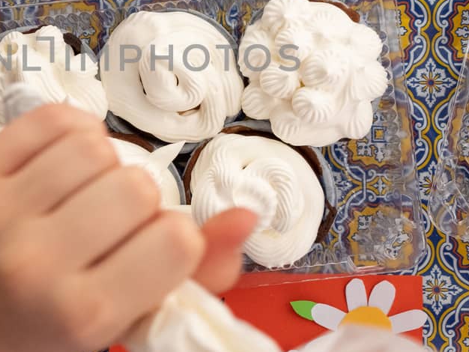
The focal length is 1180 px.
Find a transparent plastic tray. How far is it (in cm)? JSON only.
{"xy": [232, 4], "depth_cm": 54.7}
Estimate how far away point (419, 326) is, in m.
0.559
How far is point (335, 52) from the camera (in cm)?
51.8
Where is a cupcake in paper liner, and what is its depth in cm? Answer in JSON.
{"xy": [264, 190], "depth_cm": 51.8}
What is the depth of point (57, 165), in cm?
35.4
